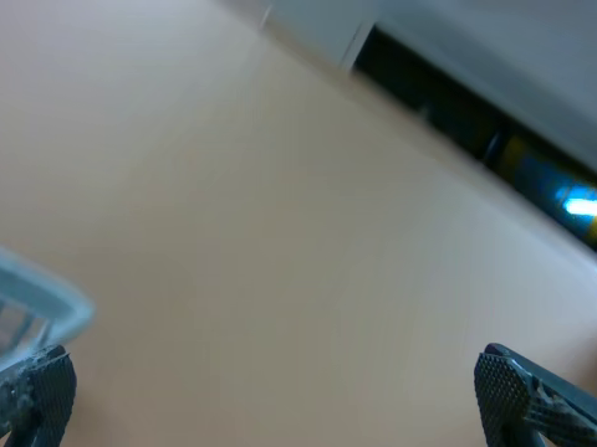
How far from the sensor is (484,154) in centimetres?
309.1

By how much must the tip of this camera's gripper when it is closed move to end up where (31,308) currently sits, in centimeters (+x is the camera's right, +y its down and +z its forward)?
(-29.6, 6.3, 34.3)

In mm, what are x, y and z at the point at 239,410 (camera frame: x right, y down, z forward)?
(-98, 311, 663)

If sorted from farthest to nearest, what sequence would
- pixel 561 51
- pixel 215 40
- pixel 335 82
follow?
pixel 561 51
pixel 335 82
pixel 215 40

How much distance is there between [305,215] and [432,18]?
8.289 ft

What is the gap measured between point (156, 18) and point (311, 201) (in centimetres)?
41.0

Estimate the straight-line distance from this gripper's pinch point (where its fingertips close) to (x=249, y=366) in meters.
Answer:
0.614

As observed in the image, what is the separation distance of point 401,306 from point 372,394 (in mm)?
168

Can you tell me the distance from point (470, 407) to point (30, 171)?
88.4cm

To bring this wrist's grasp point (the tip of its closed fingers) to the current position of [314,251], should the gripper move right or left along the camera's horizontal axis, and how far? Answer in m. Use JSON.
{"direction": "right", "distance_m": 0.032}

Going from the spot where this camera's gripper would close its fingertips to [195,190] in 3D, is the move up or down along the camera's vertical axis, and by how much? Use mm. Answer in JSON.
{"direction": "up", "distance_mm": 88}

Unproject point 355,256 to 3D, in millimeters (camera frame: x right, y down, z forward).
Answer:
(101, 60, 737)

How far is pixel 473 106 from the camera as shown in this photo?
3.092 metres

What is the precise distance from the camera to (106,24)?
636 mm

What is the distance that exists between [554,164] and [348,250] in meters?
3.177

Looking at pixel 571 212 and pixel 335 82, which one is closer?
pixel 335 82

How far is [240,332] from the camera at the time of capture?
2.182ft

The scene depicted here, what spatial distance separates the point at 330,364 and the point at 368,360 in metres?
0.075

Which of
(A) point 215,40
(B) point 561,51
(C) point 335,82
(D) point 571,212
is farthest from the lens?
(D) point 571,212

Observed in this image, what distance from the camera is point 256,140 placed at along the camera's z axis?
702mm

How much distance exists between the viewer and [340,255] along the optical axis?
72.7 cm

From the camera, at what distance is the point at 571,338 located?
0.889 m

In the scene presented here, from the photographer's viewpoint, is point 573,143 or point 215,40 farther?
point 573,143

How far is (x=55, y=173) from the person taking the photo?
58.6 centimetres

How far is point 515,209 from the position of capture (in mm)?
873

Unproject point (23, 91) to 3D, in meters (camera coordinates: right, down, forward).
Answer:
(-0.416, -0.200, 0.583)

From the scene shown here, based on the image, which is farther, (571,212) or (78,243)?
(571,212)
